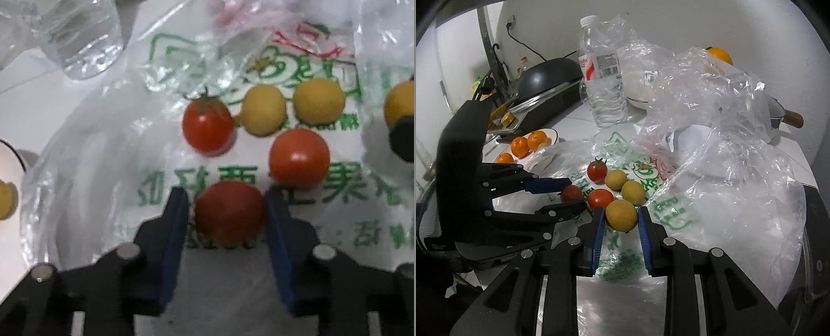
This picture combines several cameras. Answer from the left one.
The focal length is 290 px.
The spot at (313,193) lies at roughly 0.130 m from the camera.
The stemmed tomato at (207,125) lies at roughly 0.133 m from the camera.
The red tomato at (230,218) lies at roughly 0.110 m from the camera.
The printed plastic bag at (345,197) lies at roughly 0.125 m from the camera.
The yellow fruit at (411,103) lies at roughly 0.086 m from the camera.
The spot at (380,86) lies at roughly 0.146 m from the camera.
